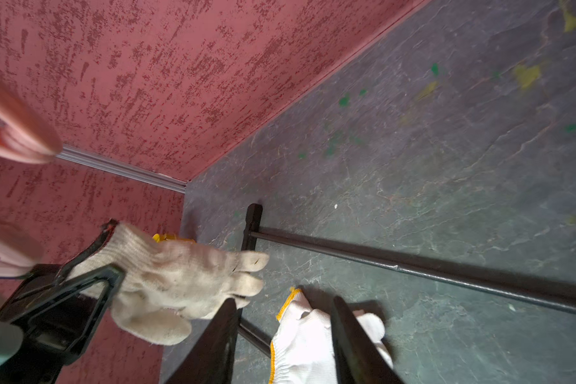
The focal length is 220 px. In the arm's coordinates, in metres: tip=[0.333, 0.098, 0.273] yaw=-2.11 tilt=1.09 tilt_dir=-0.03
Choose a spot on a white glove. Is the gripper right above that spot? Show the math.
White glove: at (301, 344)
Going straight down, the gripper lands at: (425, 301)
Gap right in the image ≈ -0.161 m
Gap up in the image ≈ -0.058 m
Image right, in the arm's axes = (cos(yaw), sin(yaw)) = (cos(-2.11), sin(-2.11)) = (-0.513, -0.858)
Image up, in the arm's axes = (-sin(yaw), cos(yaw)) = (0.858, -0.513)
Move = gap right × image right + gap up × image up = -0.161 × (-0.513, -0.858) + (-0.058) × (0.858, -0.513) = (0.033, 0.168) m
Target = tip + move = (0.333, 0.098) + (0.033, 0.168) = (0.366, 0.266) m
Length of the move = √(0.033² + 0.168²) = 0.171 m
Lined up (within 0.02 m)? 0.171 ≥ 0.02, so no
